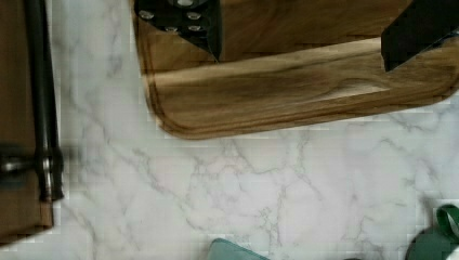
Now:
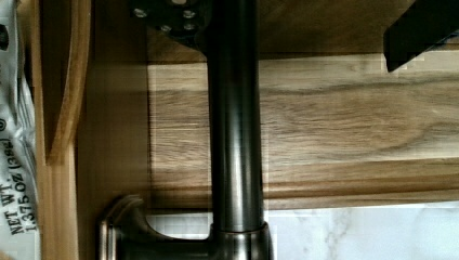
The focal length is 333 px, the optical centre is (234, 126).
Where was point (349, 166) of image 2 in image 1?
[302, 105]
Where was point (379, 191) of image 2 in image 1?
[319, 116]
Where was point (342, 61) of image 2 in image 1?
[293, 54]
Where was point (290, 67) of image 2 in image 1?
[268, 60]
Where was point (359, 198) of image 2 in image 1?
[310, 121]
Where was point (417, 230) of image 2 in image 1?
[345, 137]
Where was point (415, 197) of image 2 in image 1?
[338, 117]
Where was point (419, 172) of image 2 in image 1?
[339, 104]
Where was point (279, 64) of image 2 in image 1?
[262, 59]
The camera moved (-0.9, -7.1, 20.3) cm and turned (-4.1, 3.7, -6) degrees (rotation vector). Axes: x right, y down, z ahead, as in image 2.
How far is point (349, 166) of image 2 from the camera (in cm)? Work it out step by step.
In image 1: (302, 105)
Lens distortion: small
With the camera's turn undone = (302, 105) rotated by (4.1, -3.7, 6) degrees = (283, 87)
Shift in y = 87 - 166 = -79 px
Pixels from centre = 87 - 126 = -39 px
Depth = (focal length * move down - pixels from centre * move ahead) / shift = (333 * (-7.1) - (-39) * 20.3) / (-79) = (-2364.3 - (-791.7)) / (-79) = -1572.6 / (-79) = 19.9 cm
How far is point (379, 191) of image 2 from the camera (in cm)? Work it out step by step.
In image 1: (319, 116)
Lens distortion: small
With the camera's turn undone = (319, 116) rotated by (4.1, -3.7, 6) degrees = (299, 100)
Shift in y = 100 - 191 = -91 px
Pixels from centre = 100 - 126 = -26 px
Depth = (focal length * move down - pixels from centre * move ahead) / shift = (333 * (-7.1) - (-26) * 20.3) / (-91) = (-2364.3 - (-527.8)) / (-91) = -1836.5 / (-91) = 20.2 cm
